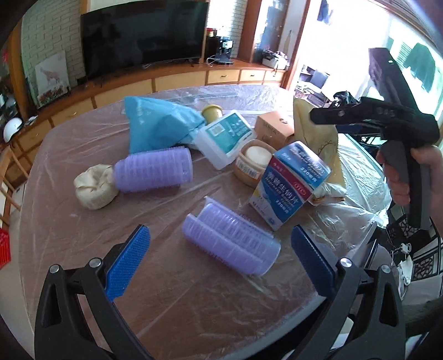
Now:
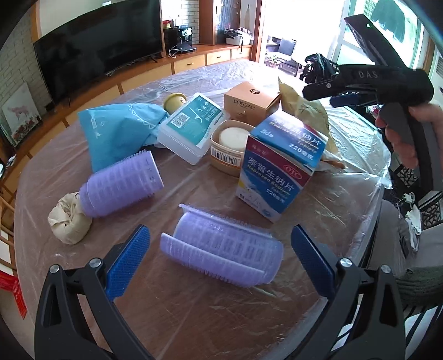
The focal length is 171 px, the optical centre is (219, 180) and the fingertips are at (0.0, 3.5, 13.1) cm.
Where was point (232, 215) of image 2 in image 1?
[244, 215]
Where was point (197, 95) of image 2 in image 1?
[233, 112]
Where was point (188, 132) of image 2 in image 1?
[221, 141]
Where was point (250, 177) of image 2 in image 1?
[265, 188]
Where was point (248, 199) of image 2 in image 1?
[258, 207]
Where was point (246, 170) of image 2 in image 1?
[264, 182]
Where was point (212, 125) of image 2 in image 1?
[241, 141]
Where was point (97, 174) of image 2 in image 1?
[136, 154]
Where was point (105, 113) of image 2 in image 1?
[150, 105]
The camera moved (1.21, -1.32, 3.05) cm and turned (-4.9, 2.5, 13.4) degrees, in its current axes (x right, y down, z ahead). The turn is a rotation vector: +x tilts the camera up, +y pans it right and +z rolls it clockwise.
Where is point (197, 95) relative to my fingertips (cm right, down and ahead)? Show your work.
Match in image 1: (233, 112)
Lens distortion: too large to triangulate
Depth: about 18.6 cm
Right of the camera: about -2.7 cm
Down from the camera: about -10.3 cm
Offset = (right, down, depth) - fingertips = (-2.7, -10.3, 18.6) - (0.0, 3.5, 13.1) = (-2.7, -13.8, 5.5) cm
Between the fingers? no
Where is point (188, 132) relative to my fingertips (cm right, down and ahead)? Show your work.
Match in image 1: (221, 141)
Lens distortion: small
Without the rotation = (221, 141) rotated by (4.9, -2.5, -13.4) degrees = (203, 127)
Disparity in x = 203 - 188 = 15 px
Pixels from centre = 203 - 219 = -16 px
Depth = (focal length * move right - pixels from centre * move ahead) / disparity = (171 * 1.21 - (-16) * 3.05) / 15 = (206.91 - (-48.8)) / 15 = 255.71 / 15 = 17.0 cm
Right of the camera: about -3.3 cm
Down from the camera: about -5.0 cm
Offset = (right, down, depth) - fingertips = (-3.3, -5.0, 17.0) - (0.0, 3.5, 13.1) = (-3.3, -8.5, 3.9) cm
Between the fingers? no
